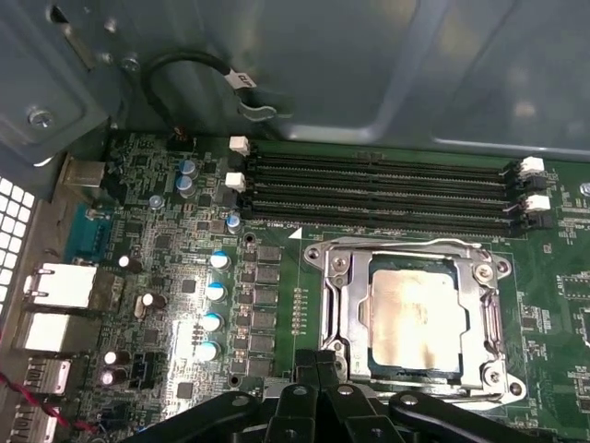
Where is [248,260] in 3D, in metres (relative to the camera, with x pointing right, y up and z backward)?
(-0.022, -0.017, -0.178)

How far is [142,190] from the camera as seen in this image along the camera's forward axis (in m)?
0.189

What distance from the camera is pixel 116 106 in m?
0.155

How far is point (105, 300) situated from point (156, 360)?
0.115ft

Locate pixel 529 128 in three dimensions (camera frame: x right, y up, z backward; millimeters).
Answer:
(117, 48, -179)

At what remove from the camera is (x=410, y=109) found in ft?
0.566

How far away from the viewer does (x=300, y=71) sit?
0.512ft

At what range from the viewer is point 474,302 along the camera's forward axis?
16.9 cm

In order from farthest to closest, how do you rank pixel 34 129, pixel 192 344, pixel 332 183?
1. pixel 332 183
2. pixel 192 344
3. pixel 34 129

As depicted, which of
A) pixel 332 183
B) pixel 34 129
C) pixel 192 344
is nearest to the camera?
pixel 34 129

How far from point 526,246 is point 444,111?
8.1 cm

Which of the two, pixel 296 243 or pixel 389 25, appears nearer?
pixel 389 25

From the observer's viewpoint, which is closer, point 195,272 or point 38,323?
point 38,323

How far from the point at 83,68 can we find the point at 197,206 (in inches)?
3.10

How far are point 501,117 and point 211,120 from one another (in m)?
0.142

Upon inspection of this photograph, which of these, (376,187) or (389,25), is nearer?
(389,25)

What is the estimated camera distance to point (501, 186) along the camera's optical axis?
190 mm

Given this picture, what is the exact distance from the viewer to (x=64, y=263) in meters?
0.164

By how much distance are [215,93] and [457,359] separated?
16.3 cm

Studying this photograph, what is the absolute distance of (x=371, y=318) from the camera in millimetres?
166

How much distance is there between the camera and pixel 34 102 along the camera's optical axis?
0.395 ft

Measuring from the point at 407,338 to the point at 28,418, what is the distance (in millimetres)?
159

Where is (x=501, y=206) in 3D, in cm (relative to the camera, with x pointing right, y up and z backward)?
(10.7, 1.0, -18.7)
